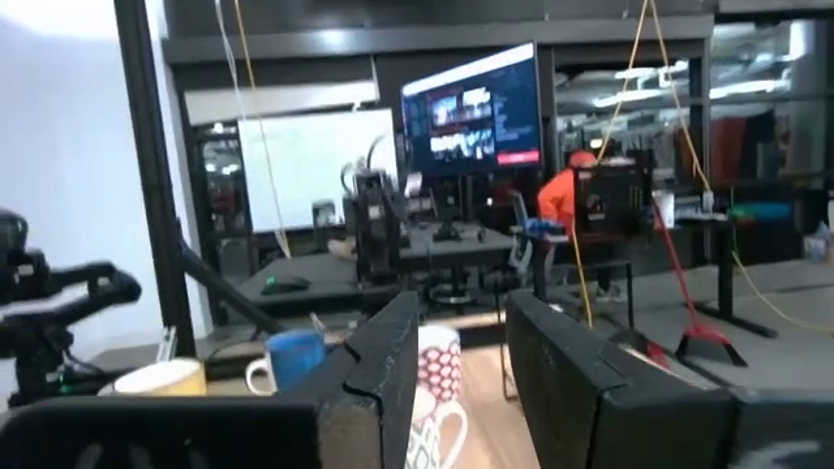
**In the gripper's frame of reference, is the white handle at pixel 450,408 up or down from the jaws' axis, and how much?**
25 cm down

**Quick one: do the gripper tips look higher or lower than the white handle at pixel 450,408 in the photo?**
higher

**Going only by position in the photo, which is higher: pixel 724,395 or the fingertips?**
the fingertips

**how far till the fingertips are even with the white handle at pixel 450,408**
24 cm

